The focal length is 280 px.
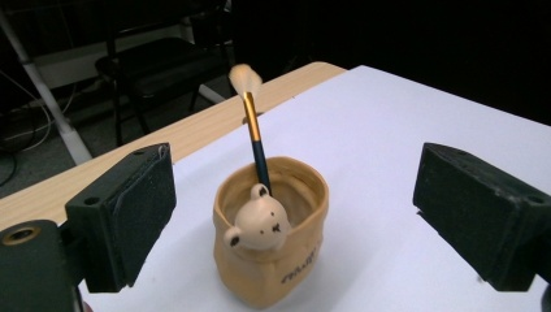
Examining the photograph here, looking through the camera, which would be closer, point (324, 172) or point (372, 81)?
point (324, 172)

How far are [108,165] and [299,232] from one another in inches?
11.27

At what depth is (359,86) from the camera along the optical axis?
46.2cm

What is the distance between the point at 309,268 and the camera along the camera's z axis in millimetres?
210

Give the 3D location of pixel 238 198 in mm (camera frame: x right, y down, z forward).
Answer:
(-26, 30, 201)

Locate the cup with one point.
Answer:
[273,250]

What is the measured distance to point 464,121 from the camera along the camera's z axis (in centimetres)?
38.9

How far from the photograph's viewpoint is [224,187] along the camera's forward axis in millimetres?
189

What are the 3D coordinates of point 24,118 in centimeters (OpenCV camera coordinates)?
(-136.9, -20.3, 152.2)

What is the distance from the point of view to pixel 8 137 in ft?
4.686

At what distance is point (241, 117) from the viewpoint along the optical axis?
0.428 m

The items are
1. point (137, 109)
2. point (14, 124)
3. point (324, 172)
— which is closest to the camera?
point (324, 172)

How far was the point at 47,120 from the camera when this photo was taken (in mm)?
1539

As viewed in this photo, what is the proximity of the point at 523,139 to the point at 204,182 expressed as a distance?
15.69 inches

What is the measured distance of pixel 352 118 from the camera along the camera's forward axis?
390mm

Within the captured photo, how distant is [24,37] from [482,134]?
159.7cm

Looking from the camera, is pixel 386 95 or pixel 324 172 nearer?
pixel 324 172

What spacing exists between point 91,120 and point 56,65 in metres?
0.368
